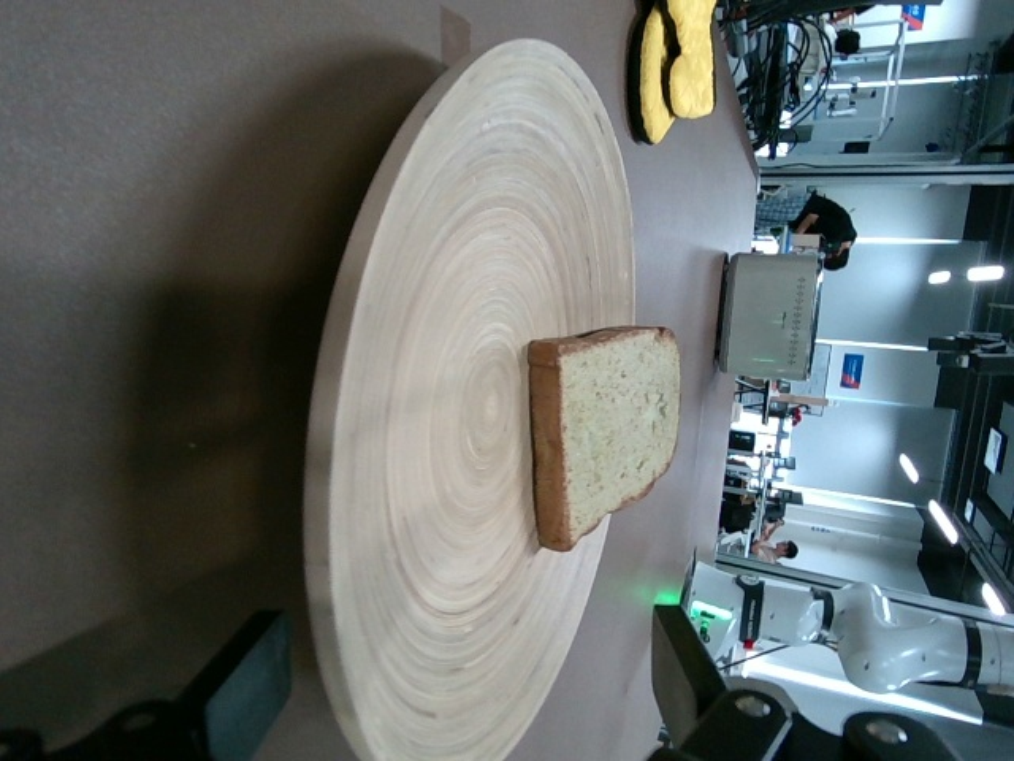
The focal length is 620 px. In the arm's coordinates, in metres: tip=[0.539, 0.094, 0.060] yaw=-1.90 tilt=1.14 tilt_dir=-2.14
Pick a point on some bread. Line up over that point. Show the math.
Bread: pixel (610, 428)
Going straight down, the gripper lands at: (358, 584)
Offset right in the picture ≈ 0.206 m
Offset up in the picture ≈ -0.022 m, after correcting for the viewing angle (in raw pixels, the point is above the landing spot)
Picture right, in the arm's axes = (cos(yaw), sin(yaw)) = (cos(-1.90), sin(-1.90)) = (-0.323, -0.946)
Picture up, in the arm's axes = (-sin(yaw), cos(yaw)) = (0.946, -0.323)
Move = offset right × picture right + offset up × picture up = 0.206 × (-0.323, -0.946) + (-0.022) × (0.946, -0.323) = (-0.087, -0.188) m
Goal = tip + move = (0.539, 0.094) + (-0.087, -0.188) = (0.452, -0.094) m
Distance to move = √((-0.087)² + (-0.188)²) = 0.207 m
Lined up to begin with (within 0.02 m)? 0.207 ≥ 0.02, so no
